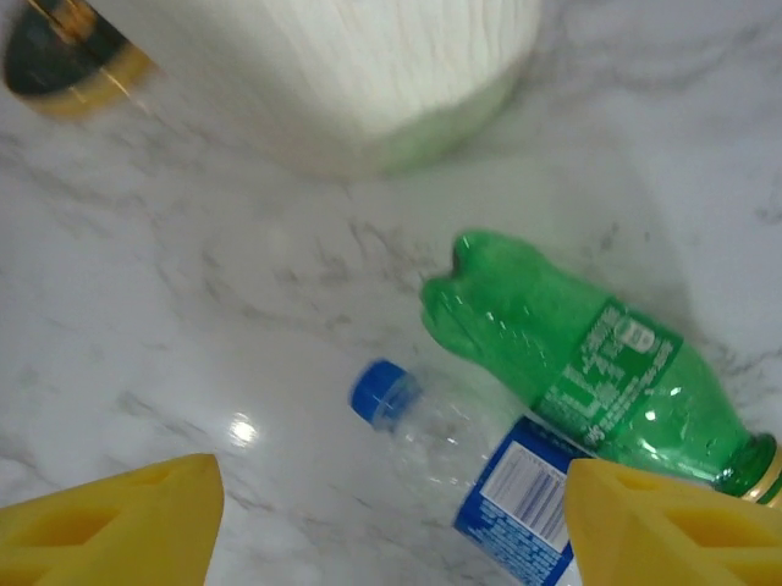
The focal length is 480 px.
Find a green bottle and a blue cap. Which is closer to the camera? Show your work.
Green bottle: pixel (617, 381), depth ~ 17.4 cm
Blue cap: pixel (370, 396), depth ~ 22.3 cm
Depths: 17.4 < 22.3
Closer to the camera: green bottle
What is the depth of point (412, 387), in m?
0.229
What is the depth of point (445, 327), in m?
0.215
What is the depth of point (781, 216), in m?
0.228
